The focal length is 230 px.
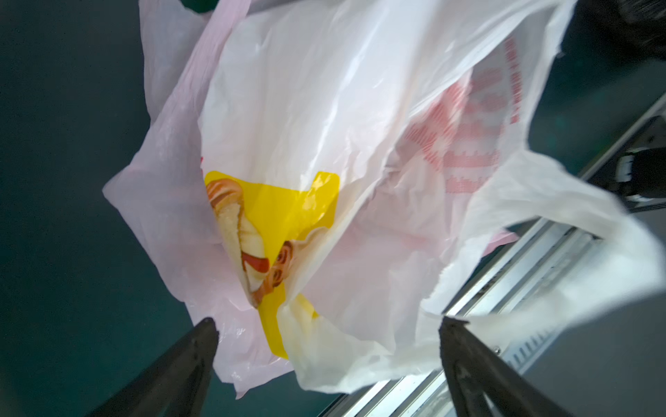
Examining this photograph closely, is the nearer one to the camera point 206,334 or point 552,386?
point 206,334

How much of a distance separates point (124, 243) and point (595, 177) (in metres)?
0.570

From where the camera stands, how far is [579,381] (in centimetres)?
31.3

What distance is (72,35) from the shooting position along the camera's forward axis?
210mm

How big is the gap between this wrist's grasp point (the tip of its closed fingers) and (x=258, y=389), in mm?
207

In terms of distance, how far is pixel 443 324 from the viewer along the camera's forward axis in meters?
0.096

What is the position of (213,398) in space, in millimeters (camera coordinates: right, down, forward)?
(-116, 182, 231)

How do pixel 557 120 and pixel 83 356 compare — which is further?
pixel 557 120

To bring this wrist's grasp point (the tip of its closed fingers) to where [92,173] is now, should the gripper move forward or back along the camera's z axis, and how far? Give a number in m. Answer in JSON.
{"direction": "forward", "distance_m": 0.117}

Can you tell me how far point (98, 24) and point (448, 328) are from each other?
350mm

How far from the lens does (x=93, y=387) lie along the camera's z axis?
0.212 m

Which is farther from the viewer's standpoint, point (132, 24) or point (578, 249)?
point (578, 249)

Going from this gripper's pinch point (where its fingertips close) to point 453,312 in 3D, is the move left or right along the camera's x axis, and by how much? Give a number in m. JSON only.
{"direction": "right", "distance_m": 0.149}

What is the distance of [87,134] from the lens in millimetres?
212

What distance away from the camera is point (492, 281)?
0.292 meters

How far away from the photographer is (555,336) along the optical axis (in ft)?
1.006

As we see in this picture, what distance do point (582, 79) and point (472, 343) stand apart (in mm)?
435

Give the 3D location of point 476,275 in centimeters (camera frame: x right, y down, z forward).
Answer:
(18.1, 8.4, 28.8)

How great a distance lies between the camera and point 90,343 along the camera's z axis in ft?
0.695

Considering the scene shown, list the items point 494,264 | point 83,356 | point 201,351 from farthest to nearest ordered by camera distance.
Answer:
point 494,264 → point 83,356 → point 201,351

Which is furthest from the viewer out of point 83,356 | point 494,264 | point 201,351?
point 494,264

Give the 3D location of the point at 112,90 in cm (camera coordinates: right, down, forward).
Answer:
(-20.2, -9.7, 21.6)

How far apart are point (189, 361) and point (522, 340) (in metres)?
0.384

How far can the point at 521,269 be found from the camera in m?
0.299

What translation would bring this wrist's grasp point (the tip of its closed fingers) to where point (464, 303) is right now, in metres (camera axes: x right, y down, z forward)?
(0.164, 0.065, 0.189)

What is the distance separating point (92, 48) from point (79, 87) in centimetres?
3.5

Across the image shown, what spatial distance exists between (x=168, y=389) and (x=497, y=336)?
1.168 feet
